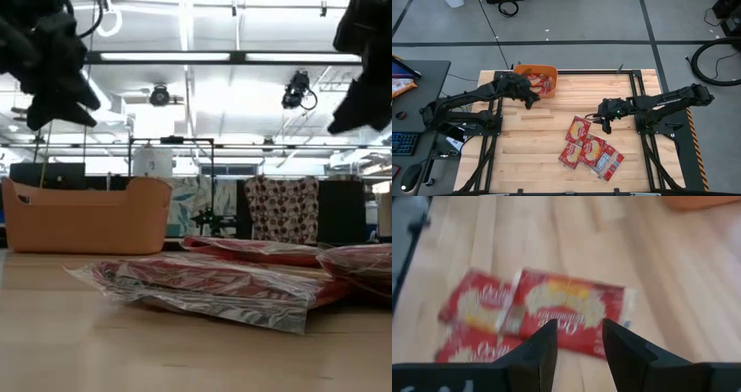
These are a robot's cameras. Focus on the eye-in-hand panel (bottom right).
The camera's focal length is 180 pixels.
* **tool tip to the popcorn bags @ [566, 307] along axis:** 13.1 cm
